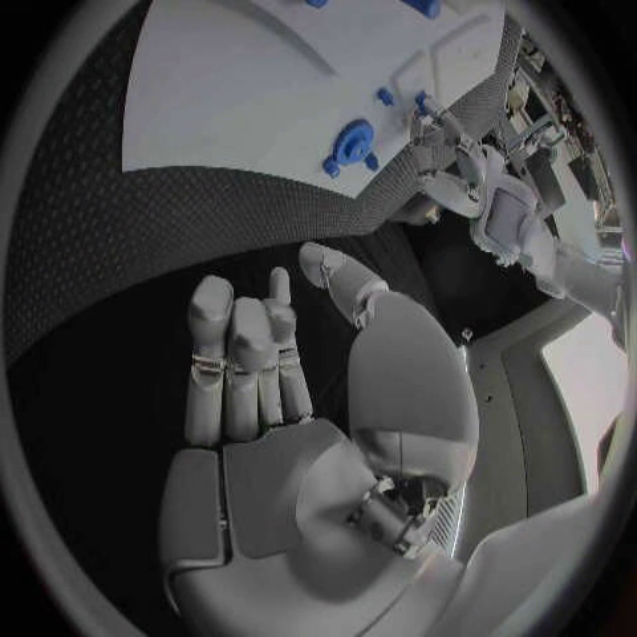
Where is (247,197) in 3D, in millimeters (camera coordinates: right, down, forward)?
(-82, -121, 195)

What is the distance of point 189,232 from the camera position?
0.572 feet

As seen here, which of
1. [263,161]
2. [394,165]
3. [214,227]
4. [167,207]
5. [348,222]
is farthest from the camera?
[348,222]

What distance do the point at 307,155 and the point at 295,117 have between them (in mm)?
57

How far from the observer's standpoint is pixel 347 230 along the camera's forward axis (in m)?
0.532

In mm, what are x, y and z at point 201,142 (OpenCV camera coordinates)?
(-92, -115, 101)

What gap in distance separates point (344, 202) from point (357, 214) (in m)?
0.128

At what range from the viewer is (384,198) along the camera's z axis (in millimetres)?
466

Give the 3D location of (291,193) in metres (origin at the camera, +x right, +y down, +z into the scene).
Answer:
(-0.033, -0.149, 0.240)

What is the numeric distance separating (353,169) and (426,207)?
1470 mm

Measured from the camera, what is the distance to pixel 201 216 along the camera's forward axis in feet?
0.557

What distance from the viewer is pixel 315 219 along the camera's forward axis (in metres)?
0.361

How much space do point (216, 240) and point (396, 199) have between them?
579 mm

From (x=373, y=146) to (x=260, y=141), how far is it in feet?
0.633

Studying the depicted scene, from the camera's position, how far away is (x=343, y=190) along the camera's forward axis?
1.028 feet

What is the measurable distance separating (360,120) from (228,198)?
0.179 meters

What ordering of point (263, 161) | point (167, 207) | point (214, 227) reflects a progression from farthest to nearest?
point (214, 227) > point (263, 161) > point (167, 207)

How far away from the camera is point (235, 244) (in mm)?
261

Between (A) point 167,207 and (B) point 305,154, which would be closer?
(A) point 167,207

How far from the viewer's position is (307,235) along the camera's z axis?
1.335 feet

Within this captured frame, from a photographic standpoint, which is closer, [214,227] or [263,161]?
[263,161]

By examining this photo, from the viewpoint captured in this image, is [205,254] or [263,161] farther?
[205,254]

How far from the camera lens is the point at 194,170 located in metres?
0.120
